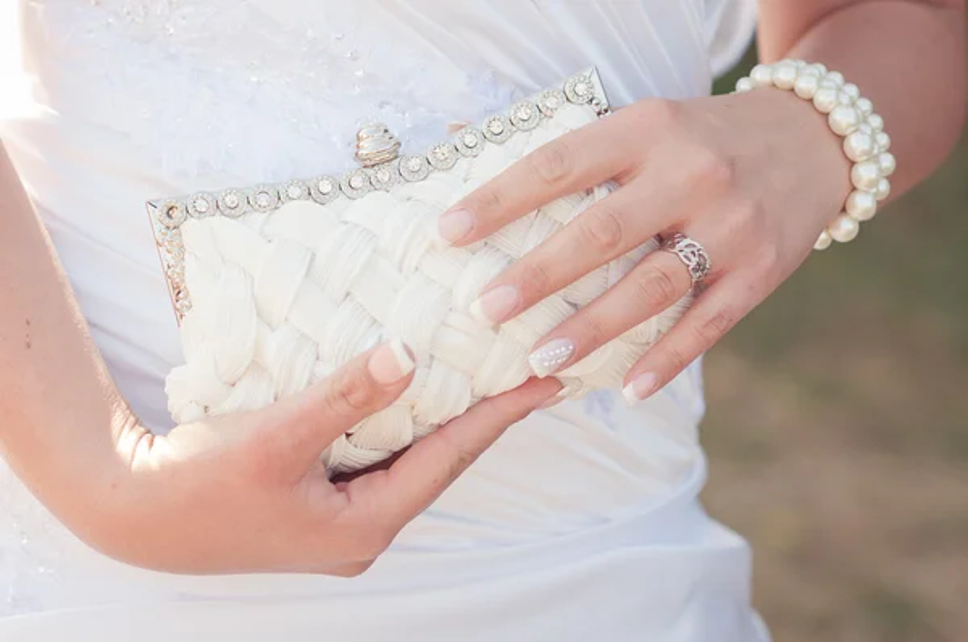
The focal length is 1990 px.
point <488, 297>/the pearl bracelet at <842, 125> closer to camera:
point <488, 297>
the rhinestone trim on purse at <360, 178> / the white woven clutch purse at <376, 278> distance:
0.046 metres
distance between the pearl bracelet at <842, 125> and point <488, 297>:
0.206 metres
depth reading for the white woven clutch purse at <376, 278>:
0.752 metres
